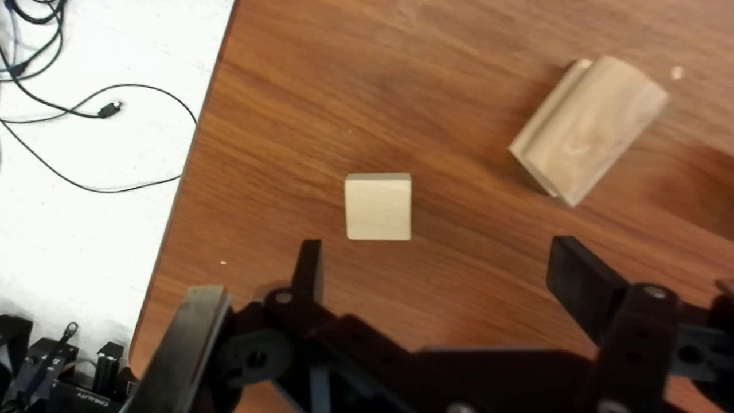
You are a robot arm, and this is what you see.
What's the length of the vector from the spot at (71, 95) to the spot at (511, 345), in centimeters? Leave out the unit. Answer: 116
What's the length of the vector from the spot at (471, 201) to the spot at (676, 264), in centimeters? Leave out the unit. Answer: 10
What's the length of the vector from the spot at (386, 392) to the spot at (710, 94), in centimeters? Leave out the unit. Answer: 19
